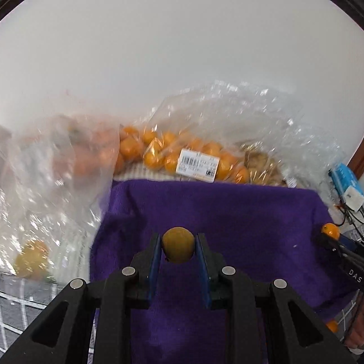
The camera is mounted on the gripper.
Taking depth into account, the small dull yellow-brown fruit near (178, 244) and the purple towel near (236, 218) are 13.0 cm apart.
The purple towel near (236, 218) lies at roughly 21.4 cm from the camera.
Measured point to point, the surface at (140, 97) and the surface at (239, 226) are 26.3 cm apart.
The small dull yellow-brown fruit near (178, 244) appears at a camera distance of 10.7 cm.
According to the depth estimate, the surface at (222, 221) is 20.8 cm from the camera.
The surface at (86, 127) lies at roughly 20.6 cm from the camera.
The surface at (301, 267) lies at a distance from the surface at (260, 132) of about 23.6 cm.
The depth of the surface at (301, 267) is 17.2 cm.
